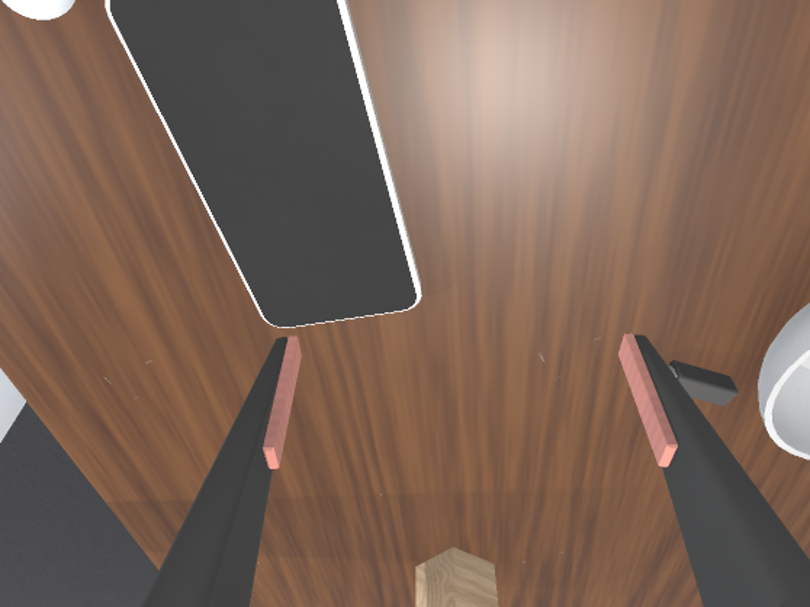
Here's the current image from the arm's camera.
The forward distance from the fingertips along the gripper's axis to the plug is 8.1 cm.
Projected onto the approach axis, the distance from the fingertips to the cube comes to 7.1 cm.
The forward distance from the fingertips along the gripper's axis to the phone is 8.4 cm.
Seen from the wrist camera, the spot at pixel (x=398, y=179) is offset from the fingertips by 1.7 cm to the left.
